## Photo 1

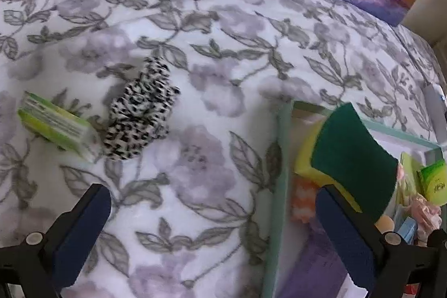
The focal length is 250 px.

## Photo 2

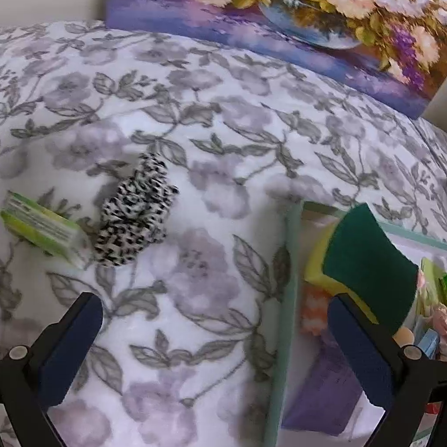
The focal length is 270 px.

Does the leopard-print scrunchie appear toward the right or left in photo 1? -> left
